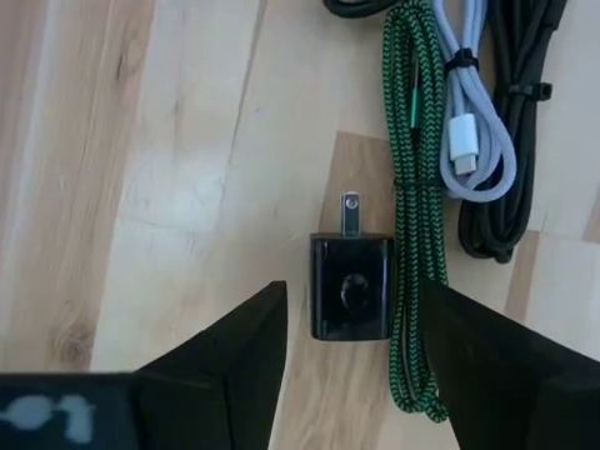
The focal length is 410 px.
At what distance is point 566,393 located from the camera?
5.2cm

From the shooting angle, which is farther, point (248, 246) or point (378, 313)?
point (248, 246)

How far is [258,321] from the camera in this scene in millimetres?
79

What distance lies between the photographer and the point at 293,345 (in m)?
0.181

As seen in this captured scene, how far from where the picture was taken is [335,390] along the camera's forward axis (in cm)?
18.1

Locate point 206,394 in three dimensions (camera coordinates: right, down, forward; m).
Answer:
(-0.011, 0.020, 0.048)

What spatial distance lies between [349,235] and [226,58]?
0.306 feet

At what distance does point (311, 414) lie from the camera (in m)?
0.182

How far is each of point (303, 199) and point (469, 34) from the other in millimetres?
96

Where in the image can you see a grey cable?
[466, 119]

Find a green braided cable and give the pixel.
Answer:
(410, 214)

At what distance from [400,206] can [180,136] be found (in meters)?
0.099

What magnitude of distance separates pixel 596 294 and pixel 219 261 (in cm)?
17.3

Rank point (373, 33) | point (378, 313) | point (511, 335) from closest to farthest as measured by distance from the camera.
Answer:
1. point (511, 335)
2. point (378, 313)
3. point (373, 33)

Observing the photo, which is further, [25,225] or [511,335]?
[25,225]

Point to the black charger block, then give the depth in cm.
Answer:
(351, 286), 14.7 cm

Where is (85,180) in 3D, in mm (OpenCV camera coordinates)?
(-92, -19, 179)

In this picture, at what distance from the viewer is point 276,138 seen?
17.7 centimetres

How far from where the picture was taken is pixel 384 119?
0.579 ft

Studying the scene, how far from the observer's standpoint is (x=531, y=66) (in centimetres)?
15.5
